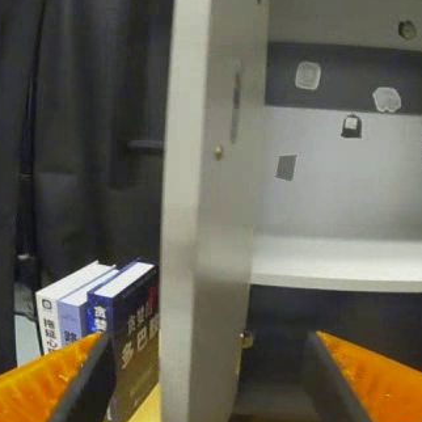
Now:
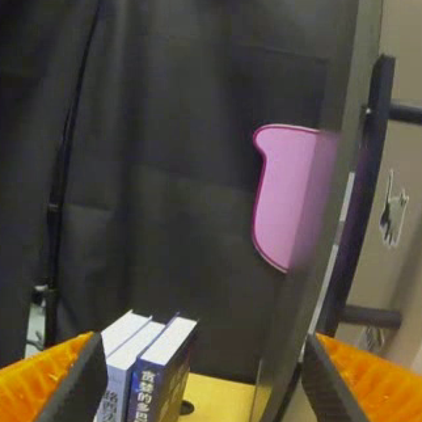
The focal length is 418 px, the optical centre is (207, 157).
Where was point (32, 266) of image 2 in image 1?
[12, 234]
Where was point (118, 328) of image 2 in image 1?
[80, 275]
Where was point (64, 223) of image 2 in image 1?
[37, 190]
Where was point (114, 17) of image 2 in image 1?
[60, 1]
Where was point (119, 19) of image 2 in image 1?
[65, 1]
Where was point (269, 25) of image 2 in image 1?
out of view
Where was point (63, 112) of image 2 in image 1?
[23, 89]
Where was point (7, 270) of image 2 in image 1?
out of view
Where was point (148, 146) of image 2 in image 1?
[105, 112]
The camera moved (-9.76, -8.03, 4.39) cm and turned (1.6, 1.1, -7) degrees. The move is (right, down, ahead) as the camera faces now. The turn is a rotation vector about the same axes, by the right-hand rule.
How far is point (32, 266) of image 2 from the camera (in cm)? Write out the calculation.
Match in image 1: (12, 234)
Lens distortion: too large to triangulate
Estimated depth ≈ 67.6 cm
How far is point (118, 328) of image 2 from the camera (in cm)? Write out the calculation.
Match in image 1: (80, 275)
Lens distortion: too large to triangulate
Estimated depth ≈ 52.0 cm
